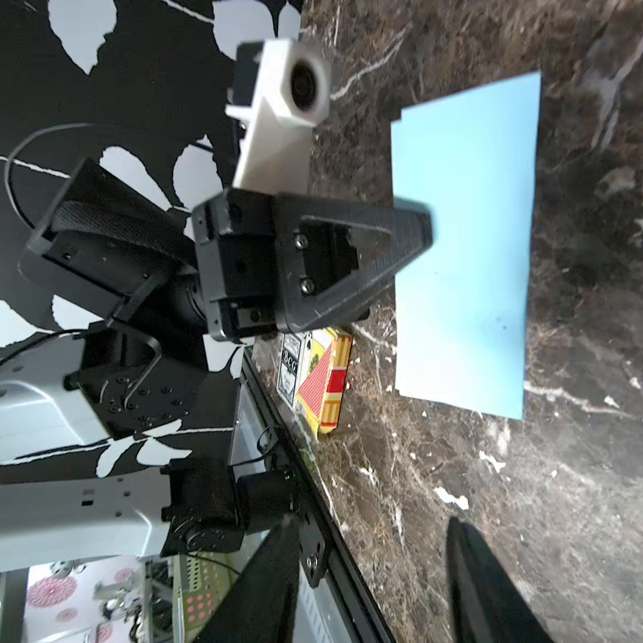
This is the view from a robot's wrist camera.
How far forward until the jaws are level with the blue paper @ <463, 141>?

0.098 meters

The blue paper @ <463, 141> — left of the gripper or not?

No

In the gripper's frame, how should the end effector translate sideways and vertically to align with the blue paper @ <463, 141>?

0.037 meters right / 0.087 meters up

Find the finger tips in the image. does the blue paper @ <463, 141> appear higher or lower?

Higher

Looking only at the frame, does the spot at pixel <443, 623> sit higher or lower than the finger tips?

Lower

